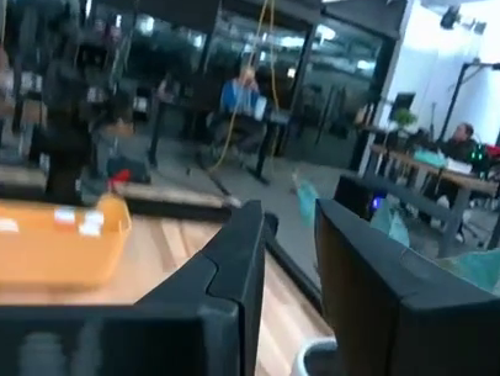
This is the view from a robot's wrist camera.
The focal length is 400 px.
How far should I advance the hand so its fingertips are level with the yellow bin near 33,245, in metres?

Around 0.283 metres to go.

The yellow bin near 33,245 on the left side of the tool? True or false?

True

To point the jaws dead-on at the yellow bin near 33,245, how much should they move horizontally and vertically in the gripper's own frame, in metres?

Move 0.262 metres to the left and 0.199 metres down.

